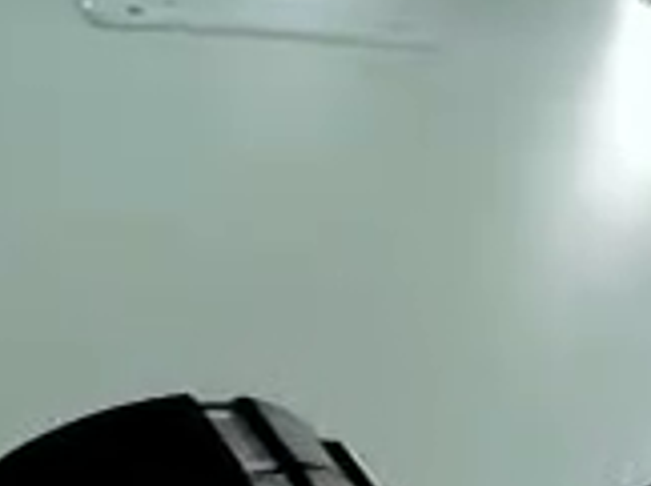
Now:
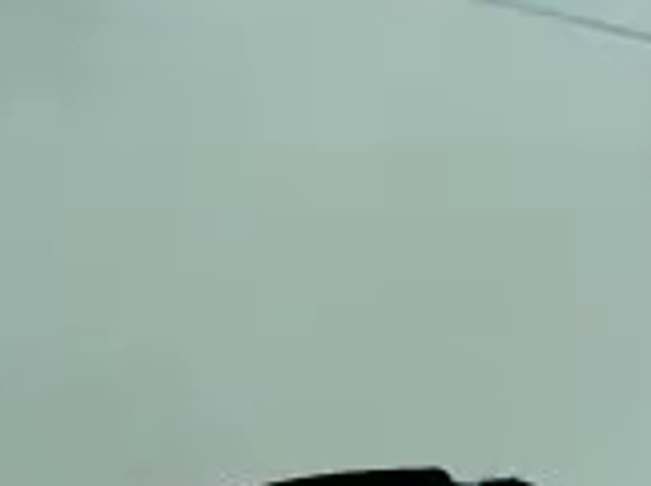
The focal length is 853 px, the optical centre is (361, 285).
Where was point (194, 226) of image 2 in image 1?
out of view
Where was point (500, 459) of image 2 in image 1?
hidden
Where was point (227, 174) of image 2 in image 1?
out of view
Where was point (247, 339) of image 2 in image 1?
[42, 378]
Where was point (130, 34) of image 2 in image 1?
out of view
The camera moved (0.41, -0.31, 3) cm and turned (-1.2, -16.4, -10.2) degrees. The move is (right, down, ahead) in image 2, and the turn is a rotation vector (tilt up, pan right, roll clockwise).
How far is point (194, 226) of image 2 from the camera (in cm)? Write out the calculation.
Same point in image 1: out of view, so can't triangulate
Estimated depth ≈ 25.7 cm
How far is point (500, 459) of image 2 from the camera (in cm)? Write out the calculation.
Same point in image 1: hidden, so can't triangulate
Estimated depth ≈ 21.9 cm
